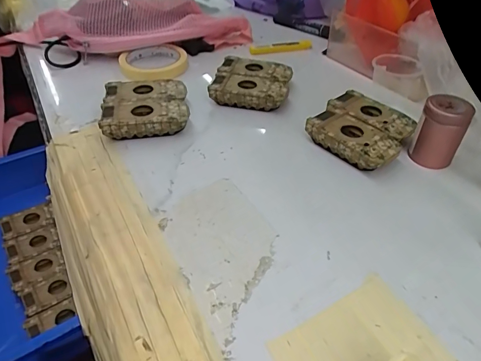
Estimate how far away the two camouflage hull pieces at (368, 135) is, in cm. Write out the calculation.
Endpoints: (326, 106), (401, 150)
True size ~ 9.8 cm
Size in pixels = sqrt((401 - 326)**2 + (150 - 106)**2) = 87 px
Focal length ~ 380 px
Distance = focal length * true size / size in pixels = 380 * 9.8 / 87 = 42.8 cm
